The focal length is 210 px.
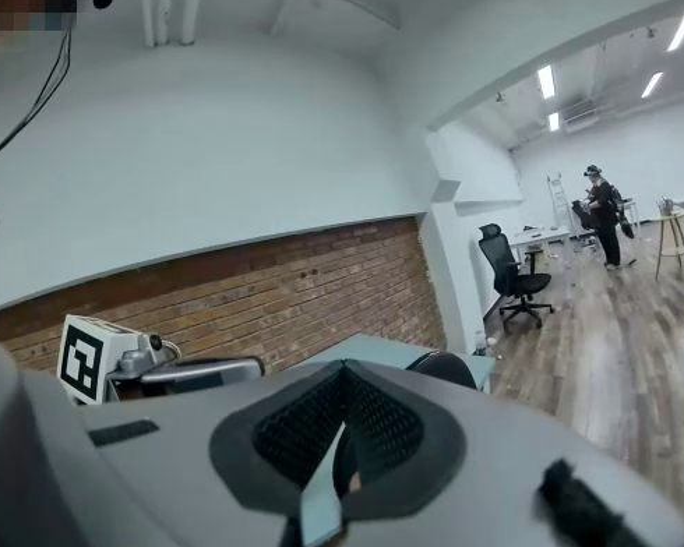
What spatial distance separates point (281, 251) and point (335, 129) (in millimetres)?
900

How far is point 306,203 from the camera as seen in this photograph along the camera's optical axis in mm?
1063

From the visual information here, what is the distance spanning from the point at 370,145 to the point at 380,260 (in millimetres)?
851

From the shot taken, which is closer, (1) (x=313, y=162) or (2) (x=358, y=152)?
(1) (x=313, y=162)

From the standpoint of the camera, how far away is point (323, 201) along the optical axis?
1.12 metres

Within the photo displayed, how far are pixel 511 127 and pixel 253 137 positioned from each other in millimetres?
5583

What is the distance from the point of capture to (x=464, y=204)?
223.6 centimetres

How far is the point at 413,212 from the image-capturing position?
154.8 centimetres

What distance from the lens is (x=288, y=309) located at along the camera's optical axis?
1098 mm

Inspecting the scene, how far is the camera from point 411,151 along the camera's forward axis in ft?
5.14

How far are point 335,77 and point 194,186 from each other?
4.662 feet

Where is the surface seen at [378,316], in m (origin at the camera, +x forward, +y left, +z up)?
(1.423, -0.252, -0.293)

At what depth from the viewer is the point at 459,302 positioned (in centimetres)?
166.8

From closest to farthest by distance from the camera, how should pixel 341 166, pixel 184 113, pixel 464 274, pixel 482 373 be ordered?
pixel 482 373
pixel 184 113
pixel 341 166
pixel 464 274

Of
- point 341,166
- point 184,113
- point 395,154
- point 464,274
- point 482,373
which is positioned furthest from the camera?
point 464,274

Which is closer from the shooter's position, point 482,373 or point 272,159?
point 482,373

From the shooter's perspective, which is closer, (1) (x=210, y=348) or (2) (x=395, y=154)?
(1) (x=210, y=348)

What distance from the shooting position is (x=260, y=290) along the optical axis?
1027 millimetres

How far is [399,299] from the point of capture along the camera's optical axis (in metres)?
1.55

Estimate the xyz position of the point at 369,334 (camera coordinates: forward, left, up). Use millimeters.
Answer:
(1363, -178, -402)

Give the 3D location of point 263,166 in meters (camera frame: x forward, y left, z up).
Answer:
(0.946, 0.399, 0.533)

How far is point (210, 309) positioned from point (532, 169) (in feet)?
23.00

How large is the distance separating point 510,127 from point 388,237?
4.88m
